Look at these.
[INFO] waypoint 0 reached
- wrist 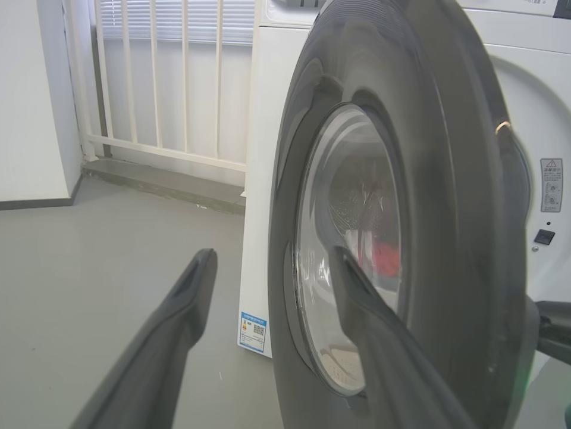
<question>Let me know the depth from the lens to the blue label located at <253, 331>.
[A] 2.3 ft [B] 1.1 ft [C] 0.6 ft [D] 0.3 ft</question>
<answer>A</answer>
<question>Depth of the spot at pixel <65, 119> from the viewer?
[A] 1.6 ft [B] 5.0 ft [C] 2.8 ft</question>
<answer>B</answer>
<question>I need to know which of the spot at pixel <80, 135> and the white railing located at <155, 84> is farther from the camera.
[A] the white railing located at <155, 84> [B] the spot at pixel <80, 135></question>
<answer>B</answer>
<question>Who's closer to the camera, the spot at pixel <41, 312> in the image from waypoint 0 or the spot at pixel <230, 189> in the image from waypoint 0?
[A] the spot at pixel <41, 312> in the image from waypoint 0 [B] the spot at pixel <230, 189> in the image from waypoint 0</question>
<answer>A</answer>
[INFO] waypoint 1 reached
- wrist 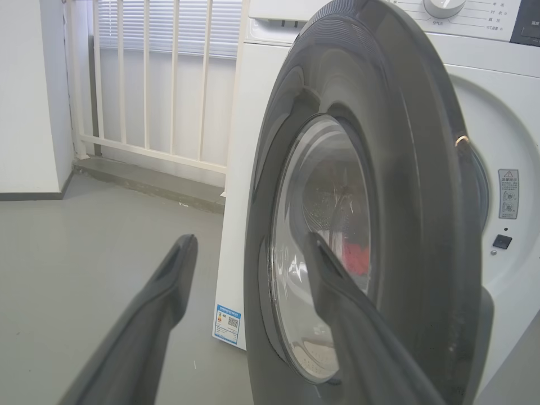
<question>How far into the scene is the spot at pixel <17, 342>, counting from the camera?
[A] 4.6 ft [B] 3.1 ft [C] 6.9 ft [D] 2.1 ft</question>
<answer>D</answer>
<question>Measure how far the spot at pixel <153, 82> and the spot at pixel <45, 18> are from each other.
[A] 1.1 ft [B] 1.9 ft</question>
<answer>B</answer>
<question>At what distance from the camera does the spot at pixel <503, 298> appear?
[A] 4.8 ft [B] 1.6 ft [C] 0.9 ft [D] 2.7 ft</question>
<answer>B</answer>
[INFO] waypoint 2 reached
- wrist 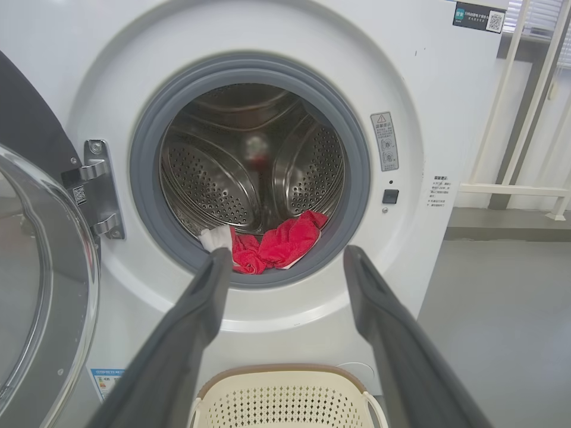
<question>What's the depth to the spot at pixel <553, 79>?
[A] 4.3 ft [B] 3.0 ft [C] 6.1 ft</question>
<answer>A</answer>
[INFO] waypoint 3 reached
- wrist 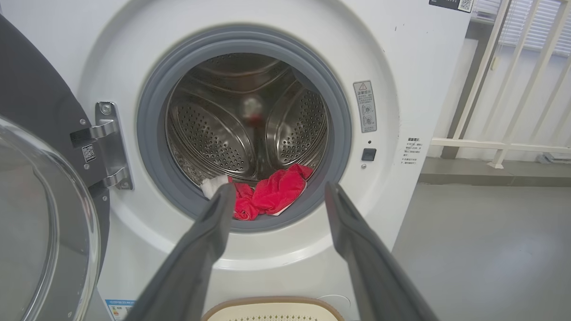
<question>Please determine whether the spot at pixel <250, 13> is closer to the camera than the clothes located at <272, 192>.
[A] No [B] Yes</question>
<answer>B</answer>
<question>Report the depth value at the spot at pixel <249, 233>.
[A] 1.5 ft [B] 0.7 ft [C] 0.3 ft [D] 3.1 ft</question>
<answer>A</answer>
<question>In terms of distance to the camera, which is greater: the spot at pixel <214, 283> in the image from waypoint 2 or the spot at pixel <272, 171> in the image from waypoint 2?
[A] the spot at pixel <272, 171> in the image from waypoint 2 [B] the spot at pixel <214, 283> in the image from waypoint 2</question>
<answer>A</answer>
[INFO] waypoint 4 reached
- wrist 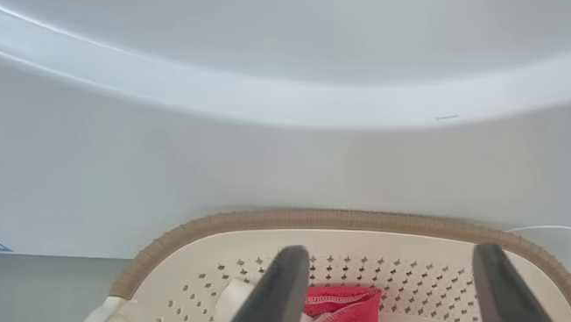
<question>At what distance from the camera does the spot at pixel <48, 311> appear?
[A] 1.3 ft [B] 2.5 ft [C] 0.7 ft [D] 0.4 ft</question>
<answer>A</answer>
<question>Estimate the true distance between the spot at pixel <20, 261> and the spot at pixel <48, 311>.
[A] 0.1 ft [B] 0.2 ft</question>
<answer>B</answer>
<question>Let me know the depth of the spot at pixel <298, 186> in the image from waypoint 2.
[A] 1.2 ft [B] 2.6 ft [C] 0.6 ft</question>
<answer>B</answer>
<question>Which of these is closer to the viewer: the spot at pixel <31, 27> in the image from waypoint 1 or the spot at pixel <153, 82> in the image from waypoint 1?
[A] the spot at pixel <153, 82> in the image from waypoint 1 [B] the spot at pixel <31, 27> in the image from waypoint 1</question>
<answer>B</answer>
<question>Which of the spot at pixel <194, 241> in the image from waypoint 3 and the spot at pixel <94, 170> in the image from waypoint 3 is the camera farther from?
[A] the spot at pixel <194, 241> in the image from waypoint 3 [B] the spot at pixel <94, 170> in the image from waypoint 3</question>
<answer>B</answer>
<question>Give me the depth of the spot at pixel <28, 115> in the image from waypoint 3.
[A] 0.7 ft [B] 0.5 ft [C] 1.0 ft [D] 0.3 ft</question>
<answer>A</answer>
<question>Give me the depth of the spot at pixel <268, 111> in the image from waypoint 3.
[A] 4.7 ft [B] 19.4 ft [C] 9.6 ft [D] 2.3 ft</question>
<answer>D</answer>
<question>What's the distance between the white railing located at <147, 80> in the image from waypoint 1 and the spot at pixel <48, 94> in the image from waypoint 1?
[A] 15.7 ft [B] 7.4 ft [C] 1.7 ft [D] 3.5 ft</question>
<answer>C</answer>
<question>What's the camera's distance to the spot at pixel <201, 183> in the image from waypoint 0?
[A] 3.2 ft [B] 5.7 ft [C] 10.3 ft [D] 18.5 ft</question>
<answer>B</answer>
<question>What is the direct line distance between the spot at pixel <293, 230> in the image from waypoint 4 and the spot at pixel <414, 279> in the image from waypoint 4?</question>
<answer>0.4 ft.</answer>
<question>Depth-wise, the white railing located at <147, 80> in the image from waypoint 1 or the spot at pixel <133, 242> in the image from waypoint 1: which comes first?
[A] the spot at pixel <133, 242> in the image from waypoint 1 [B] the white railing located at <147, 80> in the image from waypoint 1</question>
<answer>A</answer>
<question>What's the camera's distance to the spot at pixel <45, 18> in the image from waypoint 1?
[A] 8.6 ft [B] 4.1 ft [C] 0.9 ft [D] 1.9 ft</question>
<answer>B</answer>
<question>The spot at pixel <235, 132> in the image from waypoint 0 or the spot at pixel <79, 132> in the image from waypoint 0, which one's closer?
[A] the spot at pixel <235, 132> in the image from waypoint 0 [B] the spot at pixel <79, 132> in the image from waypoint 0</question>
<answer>A</answer>
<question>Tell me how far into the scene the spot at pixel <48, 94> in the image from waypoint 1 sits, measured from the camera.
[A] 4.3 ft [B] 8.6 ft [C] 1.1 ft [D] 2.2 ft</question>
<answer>A</answer>
